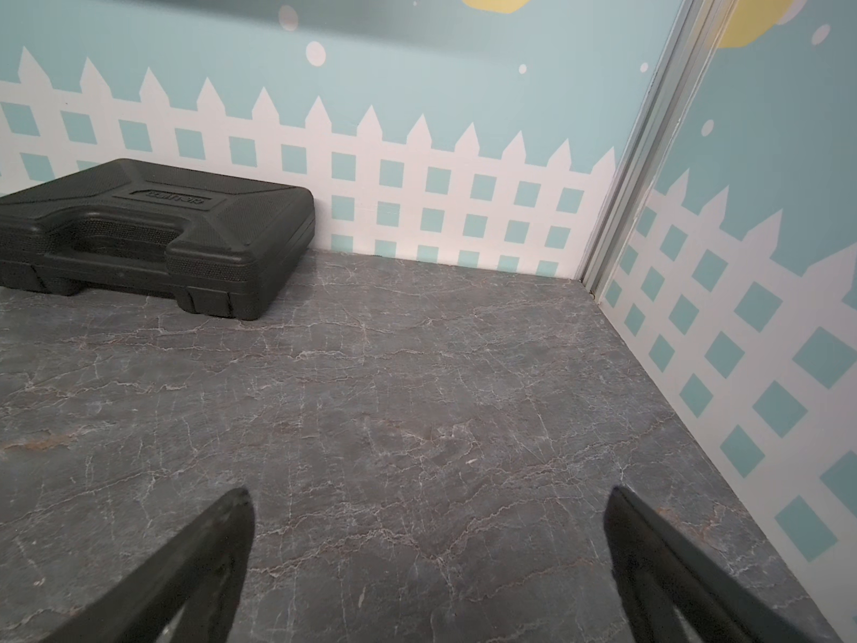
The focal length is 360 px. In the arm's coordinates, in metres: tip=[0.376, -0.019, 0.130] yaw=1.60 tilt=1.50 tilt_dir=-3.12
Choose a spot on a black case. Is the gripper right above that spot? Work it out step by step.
Black case: pixel (204, 237)
Where the gripper would land: below the image
Gap right in the image ≈ -0.190 m
Gap up in the image ≈ 0.236 m
Image right, in the arm's axes = (cos(yaw), sin(yaw)) = (cos(1.60), sin(1.60)) = (-0.029, 1.000)
Image up, in the arm's axes = (-sin(yaw), cos(yaw)) = (-1.000, -0.029)
Move = gap right × image right + gap up × image up = -0.190 × (-0.029, 1.000) + 0.236 × (-1.000, -0.029) = (-0.230, -0.197) m
Goal = tip + move = (0.376, -0.019) + (-0.230, -0.197) = (0.146, -0.216) m
Distance to move = √((-0.230)² + (-0.197)²) = 0.303 m
Lined up (within 0.02 m)? 0.303 ≥ 0.02, so no
